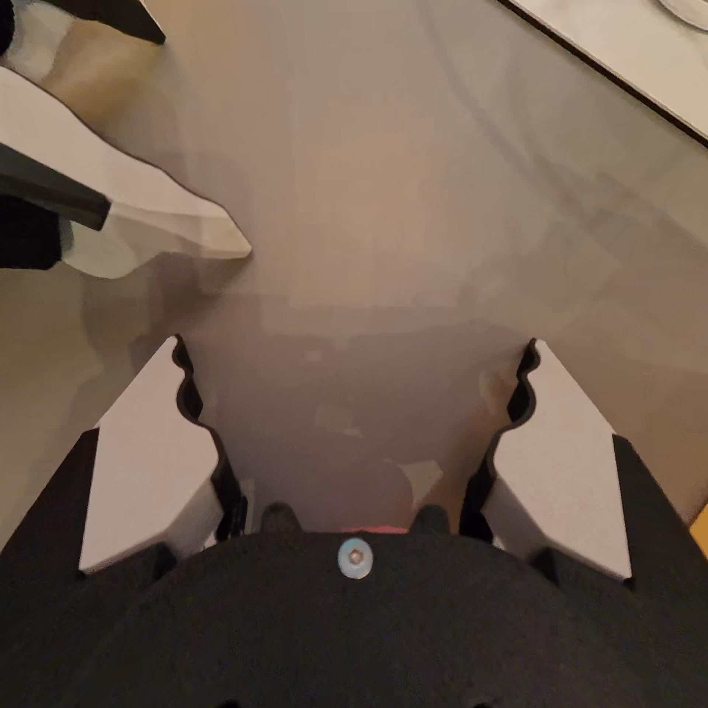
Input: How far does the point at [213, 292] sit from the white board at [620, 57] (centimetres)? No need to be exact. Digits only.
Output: 24
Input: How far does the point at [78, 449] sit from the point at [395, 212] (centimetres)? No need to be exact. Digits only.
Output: 15
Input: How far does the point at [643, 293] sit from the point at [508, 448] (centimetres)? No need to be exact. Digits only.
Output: 13
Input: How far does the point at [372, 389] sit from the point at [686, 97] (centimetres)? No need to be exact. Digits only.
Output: 21
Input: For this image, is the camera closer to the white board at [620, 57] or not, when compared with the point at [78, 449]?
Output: no
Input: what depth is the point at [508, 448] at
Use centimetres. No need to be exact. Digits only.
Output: 7
